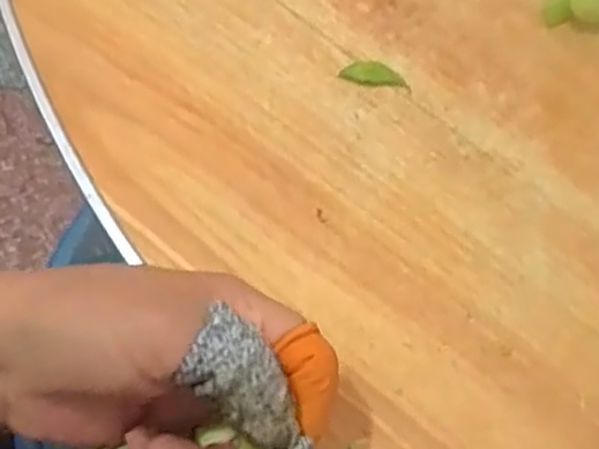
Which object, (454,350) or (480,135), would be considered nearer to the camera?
(454,350)

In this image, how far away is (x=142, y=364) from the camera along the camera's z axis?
0.216m

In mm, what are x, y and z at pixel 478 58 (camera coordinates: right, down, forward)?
(82, -75, 369)

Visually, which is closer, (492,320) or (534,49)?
(492,320)

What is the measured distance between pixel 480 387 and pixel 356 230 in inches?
3.20

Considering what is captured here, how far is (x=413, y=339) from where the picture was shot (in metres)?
0.308

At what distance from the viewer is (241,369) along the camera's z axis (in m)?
0.214

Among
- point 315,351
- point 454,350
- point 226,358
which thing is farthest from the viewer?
point 454,350

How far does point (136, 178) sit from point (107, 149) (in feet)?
0.065

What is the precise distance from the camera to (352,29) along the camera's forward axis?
37.3cm

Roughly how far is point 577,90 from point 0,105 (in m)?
1.116

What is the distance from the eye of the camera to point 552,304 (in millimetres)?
317

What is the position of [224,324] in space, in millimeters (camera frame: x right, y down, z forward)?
(-21, 28, 216)

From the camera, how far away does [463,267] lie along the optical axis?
0.322 m

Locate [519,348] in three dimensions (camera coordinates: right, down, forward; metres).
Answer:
(0.087, 0.049, 0.309)

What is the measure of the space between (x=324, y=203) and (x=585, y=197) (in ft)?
0.365

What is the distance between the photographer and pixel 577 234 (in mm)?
331

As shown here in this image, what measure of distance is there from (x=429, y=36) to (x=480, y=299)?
0.426 feet

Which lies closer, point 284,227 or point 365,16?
point 284,227

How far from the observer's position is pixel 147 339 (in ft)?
0.709

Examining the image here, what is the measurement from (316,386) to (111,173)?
0.151 m

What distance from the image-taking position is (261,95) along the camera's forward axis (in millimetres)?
354

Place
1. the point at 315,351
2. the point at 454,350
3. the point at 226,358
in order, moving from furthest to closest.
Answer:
the point at 454,350 → the point at 315,351 → the point at 226,358
